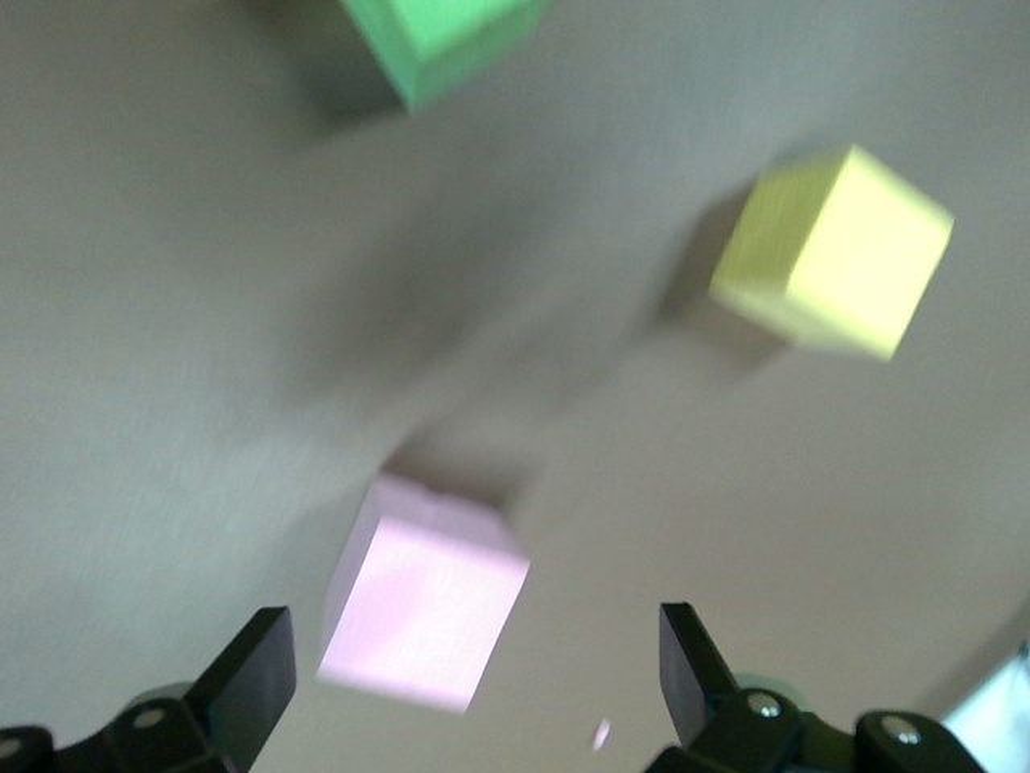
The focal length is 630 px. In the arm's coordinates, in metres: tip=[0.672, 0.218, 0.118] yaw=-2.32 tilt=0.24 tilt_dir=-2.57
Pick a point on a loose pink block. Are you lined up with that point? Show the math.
Loose pink block: at (420, 593)
Spot straight below the gripper: (428, 476)
Offset right in the image ≈ -0.010 m
Offset up in the image ≈ -0.026 m
Image right, in the arm's axes = (cos(yaw), sin(yaw)) = (cos(-2.32), sin(-2.32)) = (-0.681, -0.732)
Image up, in the arm's axes = (-sin(yaw), cos(yaw)) = (0.732, -0.681)
Move = offset right × image right + offset up × image up = -0.010 × (-0.681, -0.732) + (-0.026) × (0.732, -0.681) = (-0.012, 0.025) m
Goal = tip + move = (0.672, 0.218) + (-0.012, 0.025) = (0.660, 0.243) m
Distance to move = √((-0.012)² + 0.025²) = 0.028 m
Lined up (within 0.02 m)? 0.028 ≥ 0.02, so no
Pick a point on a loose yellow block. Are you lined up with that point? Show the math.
Loose yellow block: at (834, 253)
Spot straight below the gripper: (428, 476)
Offset right in the image ≈ 0.161 m
Offset up in the image ≈ 0.095 m
Image right, in the arm's axes = (cos(yaw), sin(yaw)) = (cos(-2.32), sin(-2.32)) = (-0.681, -0.732)
Image up, in the arm's axes = (-sin(yaw), cos(yaw)) = (0.732, -0.681)
Move = offset right × image right + offset up × image up = 0.161 × (-0.681, -0.732) + 0.095 × (0.732, -0.681) = (-0.040, -0.183) m
Goal = tip + move = (0.672, 0.218) + (-0.040, -0.183) = (0.632, 0.035) m
Distance to move = √((-0.040)² + (-0.183)²) = 0.187 m
Lined up (within 0.02 m)? 0.187 ≥ 0.02, so no
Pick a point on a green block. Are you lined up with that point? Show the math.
Green block: at (443, 37)
Spot straight below the gripper: (428, 476)
Offset right in the image ≈ 0.005 m
Offset up in the image ≈ 0.163 m
Image right, in the arm's axes = (cos(yaw), sin(yaw)) = (cos(-2.32), sin(-2.32)) = (-0.681, -0.732)
Image up, in the arm's axes = (-sin(yaw), cos(yaw)) = (0.732, -0.681)
Move = offset right × image right + offset up × image up = 0.005 × (-0.681, -0.732) + 0.163 × (0.732, -0.681) = (0.116, -0.115) m
Goal = tip + move = (0.672, 0.218) + (0.116, -0.115) = (0.788, 0.103) m
Distance to move = √(0.116² + (-0.115)²) = 0.163 m
Lined up (within 0.02 m)? 0.163 ≥ 0.02, so no
